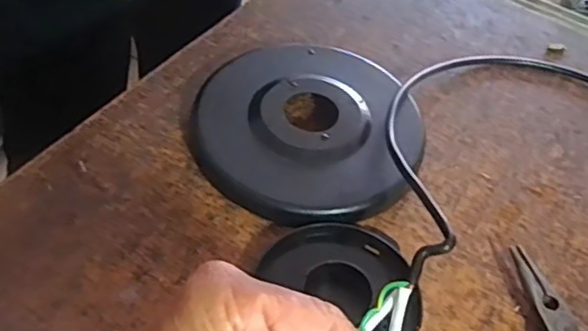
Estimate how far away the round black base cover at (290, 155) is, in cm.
42.7
